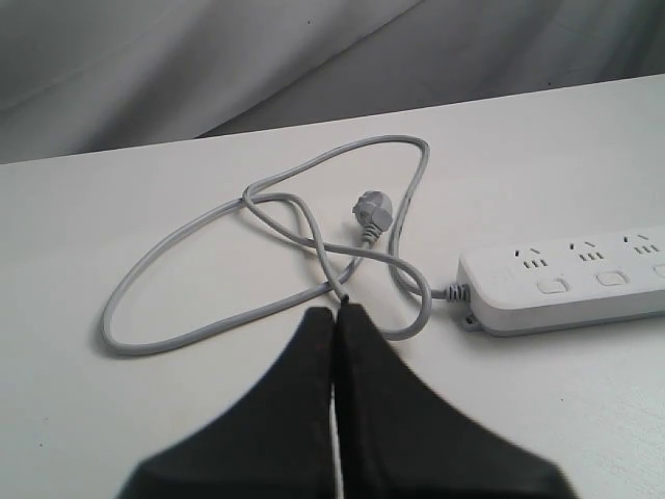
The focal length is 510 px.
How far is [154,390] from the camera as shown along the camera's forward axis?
1.108 feet

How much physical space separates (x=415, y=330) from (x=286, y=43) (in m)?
0.635

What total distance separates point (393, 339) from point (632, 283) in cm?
16.1

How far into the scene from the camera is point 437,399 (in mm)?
77

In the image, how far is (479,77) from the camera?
3.185 feet

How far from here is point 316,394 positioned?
0.255 ft

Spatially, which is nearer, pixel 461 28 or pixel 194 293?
pixel 194 293

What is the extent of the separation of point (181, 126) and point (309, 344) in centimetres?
83.9

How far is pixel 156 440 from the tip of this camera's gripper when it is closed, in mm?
235

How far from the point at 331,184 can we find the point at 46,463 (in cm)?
35.0

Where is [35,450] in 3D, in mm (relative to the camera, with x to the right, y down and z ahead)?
(-175, 133, 307)

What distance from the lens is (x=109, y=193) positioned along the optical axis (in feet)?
1.848

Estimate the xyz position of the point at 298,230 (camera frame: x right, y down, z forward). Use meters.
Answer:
(-0.030, 0.003, 0.481)

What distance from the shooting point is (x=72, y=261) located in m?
0.464

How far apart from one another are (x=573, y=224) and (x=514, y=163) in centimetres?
11.8

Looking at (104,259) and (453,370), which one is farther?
(104,259)

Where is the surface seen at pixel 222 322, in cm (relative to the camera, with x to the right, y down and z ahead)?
(-8.0, 7.1, 37.8)

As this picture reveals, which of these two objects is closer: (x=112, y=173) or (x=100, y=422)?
(x=100, y=422)

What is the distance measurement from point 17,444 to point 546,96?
693 millimetres

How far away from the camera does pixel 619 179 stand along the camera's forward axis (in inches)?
20.20

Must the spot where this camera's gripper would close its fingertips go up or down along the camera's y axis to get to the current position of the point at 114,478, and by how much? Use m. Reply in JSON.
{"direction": "down", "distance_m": 0.109}

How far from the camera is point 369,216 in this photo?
0.450 m

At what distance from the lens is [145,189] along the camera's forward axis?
566 mm

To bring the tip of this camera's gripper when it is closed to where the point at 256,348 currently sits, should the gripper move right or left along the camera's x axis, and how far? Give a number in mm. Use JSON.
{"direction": "left", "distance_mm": 54}

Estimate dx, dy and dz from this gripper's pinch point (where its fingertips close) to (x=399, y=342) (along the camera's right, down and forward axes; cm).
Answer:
(4.6, 4.8, 23.4)

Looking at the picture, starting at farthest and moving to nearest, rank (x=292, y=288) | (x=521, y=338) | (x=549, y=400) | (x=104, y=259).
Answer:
(x=104, y=259)
(x=292, y=288)
(x=521, y=338)
(x=549, y=400)

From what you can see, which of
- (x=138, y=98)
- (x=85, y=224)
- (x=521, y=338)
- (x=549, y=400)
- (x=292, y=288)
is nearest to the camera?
(x=549, y=400)
